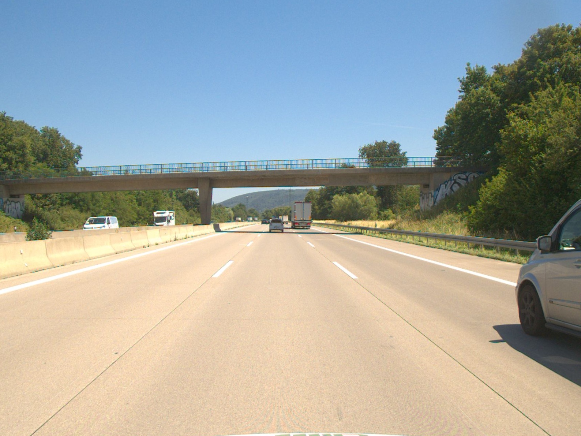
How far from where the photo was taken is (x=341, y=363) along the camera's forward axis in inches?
246

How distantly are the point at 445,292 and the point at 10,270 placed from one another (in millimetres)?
10788

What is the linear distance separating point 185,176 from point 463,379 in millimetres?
61819

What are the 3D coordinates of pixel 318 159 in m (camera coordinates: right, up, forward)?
(2.96, 5.96, 62.92)

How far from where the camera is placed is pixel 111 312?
31.5 ft

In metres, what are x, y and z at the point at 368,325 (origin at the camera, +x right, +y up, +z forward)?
(1.13, -1.48, 8.49)

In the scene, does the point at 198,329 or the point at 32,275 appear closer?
the point at 198,329

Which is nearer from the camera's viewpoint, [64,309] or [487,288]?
[64,309]

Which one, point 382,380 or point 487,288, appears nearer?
point 382,380

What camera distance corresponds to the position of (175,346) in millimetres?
7112

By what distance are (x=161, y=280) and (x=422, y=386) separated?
33.2 ft

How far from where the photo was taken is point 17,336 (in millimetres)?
7579

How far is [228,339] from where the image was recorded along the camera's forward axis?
7.62 metres

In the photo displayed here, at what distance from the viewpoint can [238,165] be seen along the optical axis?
64895 mm

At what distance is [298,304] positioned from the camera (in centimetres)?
1066

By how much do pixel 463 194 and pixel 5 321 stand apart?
52.7m

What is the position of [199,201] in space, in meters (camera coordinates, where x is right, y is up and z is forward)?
(-10.21, 1.83, 66.59)

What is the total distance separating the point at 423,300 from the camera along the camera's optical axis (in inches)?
444

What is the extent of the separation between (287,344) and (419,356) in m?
1.61

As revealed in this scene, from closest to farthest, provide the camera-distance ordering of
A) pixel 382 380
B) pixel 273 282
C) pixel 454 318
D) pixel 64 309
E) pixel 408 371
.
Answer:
pixel 382 380, pixel 408 371, pixel 454 318, pixel 64 309, pixel 273 282

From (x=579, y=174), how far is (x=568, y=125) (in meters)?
3.14

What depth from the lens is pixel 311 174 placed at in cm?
6426

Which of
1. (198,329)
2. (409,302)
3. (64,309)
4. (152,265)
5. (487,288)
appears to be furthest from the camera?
(152,265)
